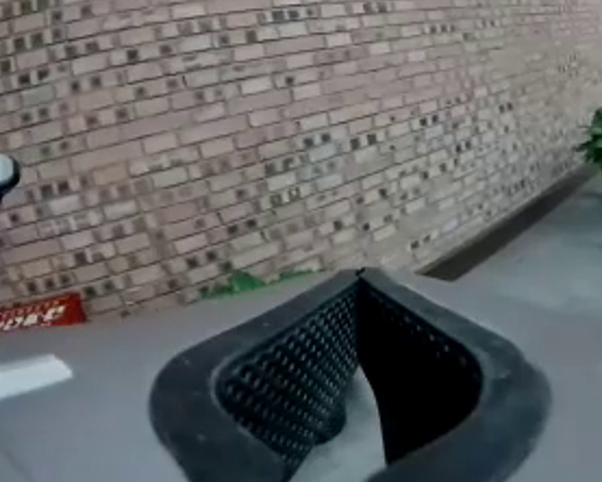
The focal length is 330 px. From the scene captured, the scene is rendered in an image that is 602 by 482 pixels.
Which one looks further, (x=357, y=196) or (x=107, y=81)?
(x=357, y=196)

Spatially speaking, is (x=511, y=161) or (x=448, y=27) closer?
(x=448, y=27)

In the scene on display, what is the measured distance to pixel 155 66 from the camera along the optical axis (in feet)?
3.198

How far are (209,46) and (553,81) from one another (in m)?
2.085

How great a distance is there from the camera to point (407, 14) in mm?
1144

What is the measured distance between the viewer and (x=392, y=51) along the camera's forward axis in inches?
46.70

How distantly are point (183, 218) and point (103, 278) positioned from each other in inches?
14.39

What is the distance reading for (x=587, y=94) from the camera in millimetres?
1737

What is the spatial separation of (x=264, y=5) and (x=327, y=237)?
3.087 ft

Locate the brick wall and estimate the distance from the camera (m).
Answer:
[281, 40], 1.053 m

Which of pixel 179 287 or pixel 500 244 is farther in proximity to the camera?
pixel 500 244

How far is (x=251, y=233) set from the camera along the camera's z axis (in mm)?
1268

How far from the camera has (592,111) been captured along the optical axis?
180.3cm

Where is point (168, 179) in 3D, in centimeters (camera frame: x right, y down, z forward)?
(-45.7, -18.9, 111.9)

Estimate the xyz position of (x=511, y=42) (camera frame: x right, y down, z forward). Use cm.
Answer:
(119.7, -105.1, 136.7)

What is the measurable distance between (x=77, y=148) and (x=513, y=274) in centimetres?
195.2

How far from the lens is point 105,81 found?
3.109 feet

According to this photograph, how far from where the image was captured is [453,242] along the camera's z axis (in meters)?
1.607
